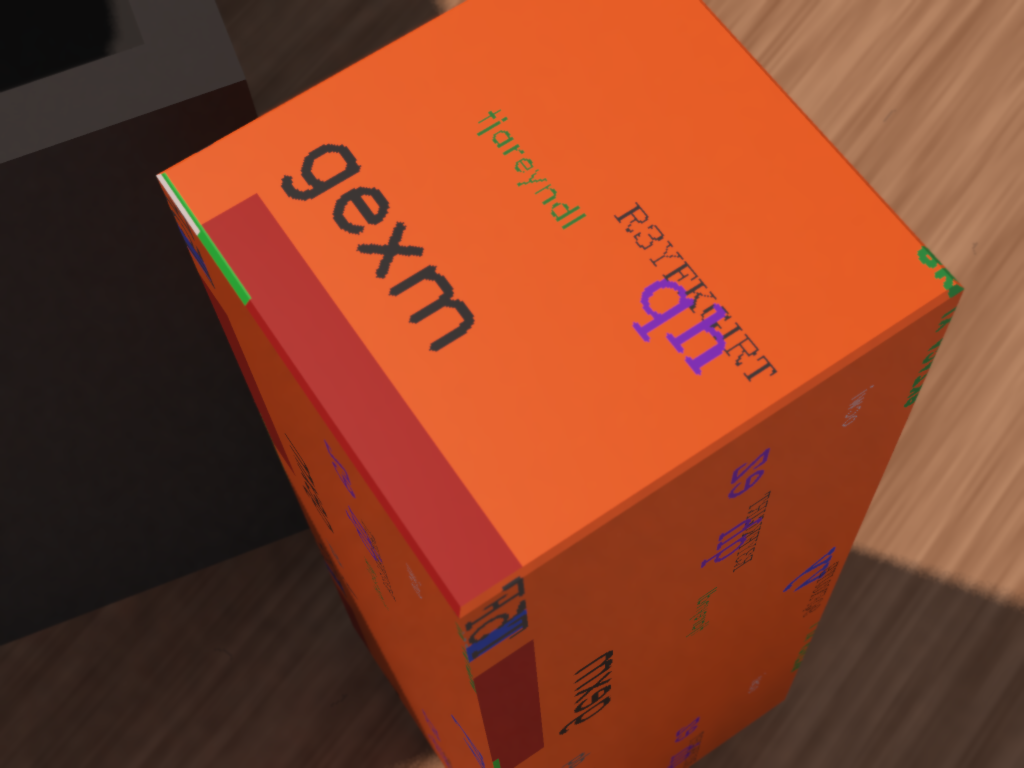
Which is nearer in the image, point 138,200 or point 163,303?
point 138,200

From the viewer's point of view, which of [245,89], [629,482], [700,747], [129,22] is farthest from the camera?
[129,22]

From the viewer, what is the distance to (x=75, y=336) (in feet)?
0.918

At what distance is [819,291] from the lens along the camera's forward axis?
193 millimetres

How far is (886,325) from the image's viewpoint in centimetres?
19.1

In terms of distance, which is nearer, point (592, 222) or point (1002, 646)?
point (592, 222)

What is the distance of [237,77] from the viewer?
238mm

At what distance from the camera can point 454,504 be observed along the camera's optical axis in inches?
7.23

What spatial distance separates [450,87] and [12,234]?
8.1 centimetres

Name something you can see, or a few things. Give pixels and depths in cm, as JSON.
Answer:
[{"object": "box", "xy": [569, 366], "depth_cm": 19.0}]

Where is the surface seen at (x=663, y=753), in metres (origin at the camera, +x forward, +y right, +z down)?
(0.328, 0.030, 0.073)

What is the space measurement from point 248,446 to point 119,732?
8.0cm

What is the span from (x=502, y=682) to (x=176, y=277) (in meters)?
0.102

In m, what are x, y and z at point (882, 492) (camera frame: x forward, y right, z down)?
(0.388, 0.087, 0.025)

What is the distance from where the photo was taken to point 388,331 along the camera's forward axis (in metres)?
0.193

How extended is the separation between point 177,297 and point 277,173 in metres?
0.084

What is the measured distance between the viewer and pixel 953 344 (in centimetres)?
40.4

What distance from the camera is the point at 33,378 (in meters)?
0.286
